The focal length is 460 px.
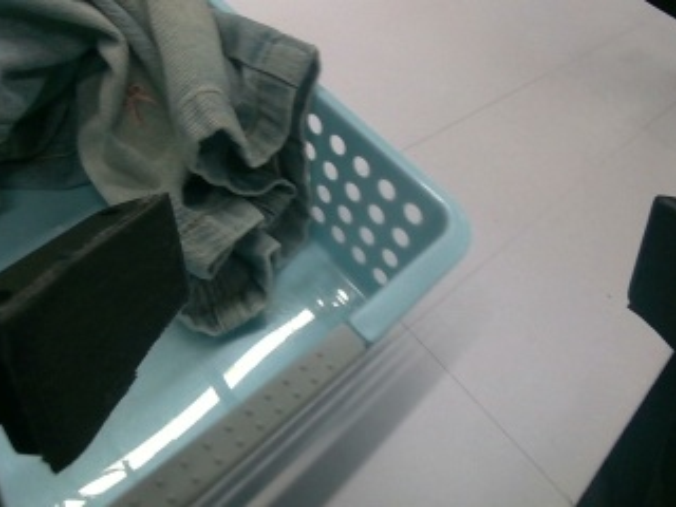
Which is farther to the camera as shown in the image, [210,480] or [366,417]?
[366,417]

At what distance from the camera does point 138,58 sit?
0.20 m

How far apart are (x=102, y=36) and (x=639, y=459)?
30.0cm

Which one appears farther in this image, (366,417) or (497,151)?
(497,151)

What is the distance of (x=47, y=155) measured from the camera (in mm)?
239

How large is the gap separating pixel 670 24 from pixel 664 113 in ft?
0.65

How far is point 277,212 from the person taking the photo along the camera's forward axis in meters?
0.23

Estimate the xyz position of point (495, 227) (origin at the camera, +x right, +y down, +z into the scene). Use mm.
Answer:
(97, -16, 277)

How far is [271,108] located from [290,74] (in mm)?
16

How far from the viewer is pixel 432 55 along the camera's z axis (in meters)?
0.37

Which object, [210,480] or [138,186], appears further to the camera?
[138,186]

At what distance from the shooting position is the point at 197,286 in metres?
0.21

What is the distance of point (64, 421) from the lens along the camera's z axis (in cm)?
6.4

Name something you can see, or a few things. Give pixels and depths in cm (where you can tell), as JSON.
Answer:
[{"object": "turquoise basket", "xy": [406, 248]}, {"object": "crumpled denim garment", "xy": [153, 117], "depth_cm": 21.0}]

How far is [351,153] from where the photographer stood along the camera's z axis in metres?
0.19

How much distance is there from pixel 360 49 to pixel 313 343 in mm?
245

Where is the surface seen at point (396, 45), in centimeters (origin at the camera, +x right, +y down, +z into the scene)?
(4.7, -16.8, 36.7)

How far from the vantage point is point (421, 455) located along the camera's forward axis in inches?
7.74
